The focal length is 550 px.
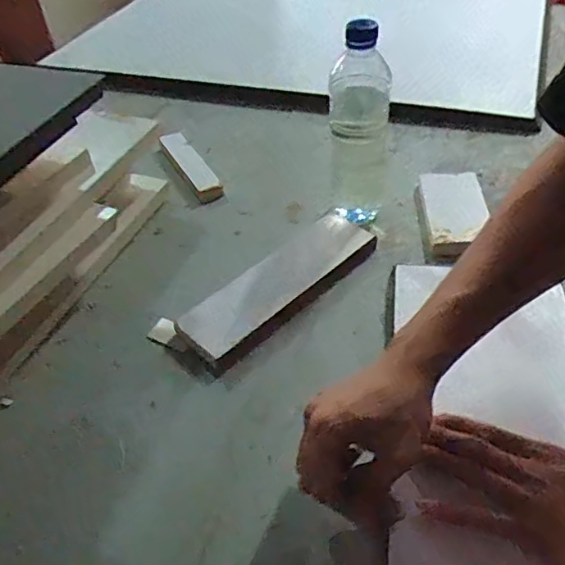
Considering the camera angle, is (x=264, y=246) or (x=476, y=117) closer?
(x=264, y=246)

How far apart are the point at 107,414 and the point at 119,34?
1.950 feet

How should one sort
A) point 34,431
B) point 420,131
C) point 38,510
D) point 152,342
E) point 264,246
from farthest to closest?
point 420,131, point 264,246, point 152,342, point 34,431, point 38,510

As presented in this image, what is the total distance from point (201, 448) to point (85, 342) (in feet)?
0.572

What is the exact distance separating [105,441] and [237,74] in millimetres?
596

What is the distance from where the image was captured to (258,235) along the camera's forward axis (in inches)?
26.05

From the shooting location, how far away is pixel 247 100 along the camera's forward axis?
2.813 feet

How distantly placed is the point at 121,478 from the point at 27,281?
206 mm

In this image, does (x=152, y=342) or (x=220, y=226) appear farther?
(x=220, y=226)

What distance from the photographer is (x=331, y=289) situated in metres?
0.586

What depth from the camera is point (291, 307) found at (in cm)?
55.9

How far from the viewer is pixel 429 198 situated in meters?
0.711

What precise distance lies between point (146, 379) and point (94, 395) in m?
0.049

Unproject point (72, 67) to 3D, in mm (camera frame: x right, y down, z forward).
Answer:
(-335, -343, 886)

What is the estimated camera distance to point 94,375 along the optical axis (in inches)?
20.81

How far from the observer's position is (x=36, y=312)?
0.526 m

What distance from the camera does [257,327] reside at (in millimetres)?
545

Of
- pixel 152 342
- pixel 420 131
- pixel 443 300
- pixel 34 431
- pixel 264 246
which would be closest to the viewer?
pixel 443 300

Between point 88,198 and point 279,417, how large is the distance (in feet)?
1.003

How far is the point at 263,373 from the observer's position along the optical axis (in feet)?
1.726

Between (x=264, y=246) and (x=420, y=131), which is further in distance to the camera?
(x=420, y=131)

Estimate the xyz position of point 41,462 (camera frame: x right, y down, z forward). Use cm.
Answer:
(-20.4, 15.3, 46.4)

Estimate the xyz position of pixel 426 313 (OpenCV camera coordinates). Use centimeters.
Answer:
(10.3, 2.3, 40.1)
